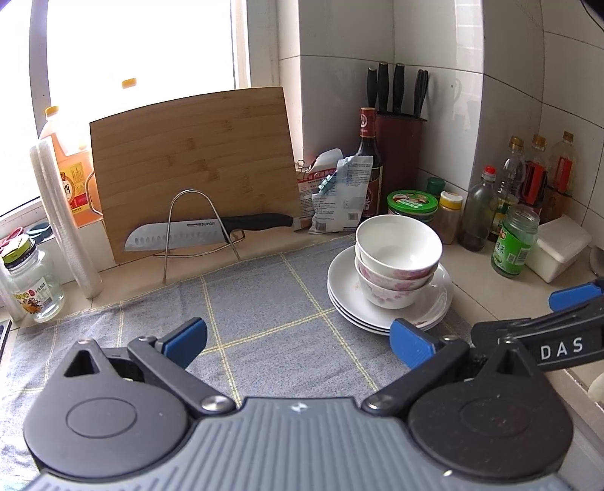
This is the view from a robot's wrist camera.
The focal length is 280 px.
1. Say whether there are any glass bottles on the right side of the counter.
yes, there are
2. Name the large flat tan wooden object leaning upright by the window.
a cutting board
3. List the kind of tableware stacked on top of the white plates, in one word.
bowls
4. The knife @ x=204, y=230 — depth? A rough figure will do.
45 centimetres
